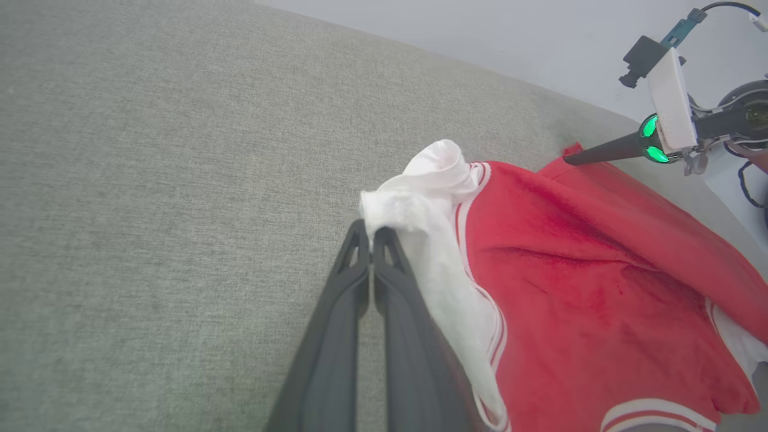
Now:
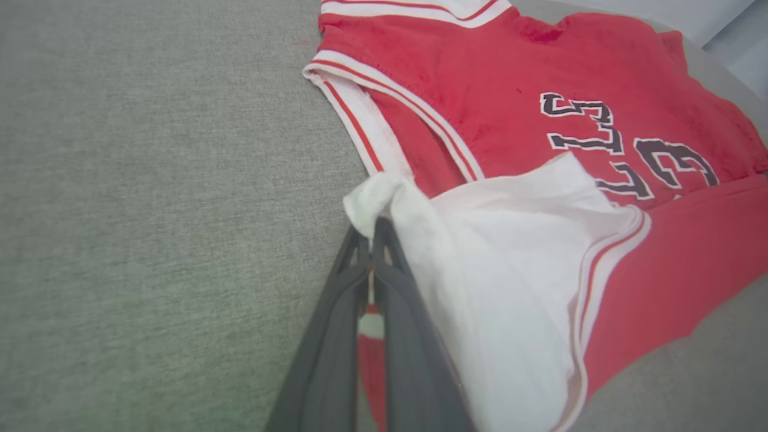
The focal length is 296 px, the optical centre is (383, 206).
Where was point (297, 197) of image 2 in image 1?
[294, 144]
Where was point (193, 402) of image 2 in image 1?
[198, 223]
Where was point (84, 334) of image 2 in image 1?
[148, 174]
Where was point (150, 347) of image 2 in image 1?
[183, 190]
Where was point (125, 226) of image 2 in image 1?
[188, 130]
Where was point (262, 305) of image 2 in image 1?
[254, 190]
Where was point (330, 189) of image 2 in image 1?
[316, 146]
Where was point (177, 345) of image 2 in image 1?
[199, 194]
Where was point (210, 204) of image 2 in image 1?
[240, 133]
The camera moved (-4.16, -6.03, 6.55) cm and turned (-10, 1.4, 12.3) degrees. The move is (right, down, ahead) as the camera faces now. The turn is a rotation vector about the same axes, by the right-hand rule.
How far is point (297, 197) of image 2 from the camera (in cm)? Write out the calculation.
Match in image 1: (294, 144)
Lens distortion: small
Corrected for the turn = (294, 144) rotated by (10, -1.4, -12.3) degrees = (264, 110)
Parallax in y = 110 - 197 = -87 px
Pixels from centre = 110 - 206 = -96 px
Depth = (focal length * move down - pixels from centre * move ahead) / parallax = (296 * (-6.03) - (-96) * 6.55) / (-87) = (-1784.88 - (-628.8)) / (-87) = -1156.08 / (-87) = 13.3 cm
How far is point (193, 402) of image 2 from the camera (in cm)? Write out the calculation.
Match in image 1: (198, 223)
Lens distortion: too large to triangulate
Estimated depth: about 9.3 cm
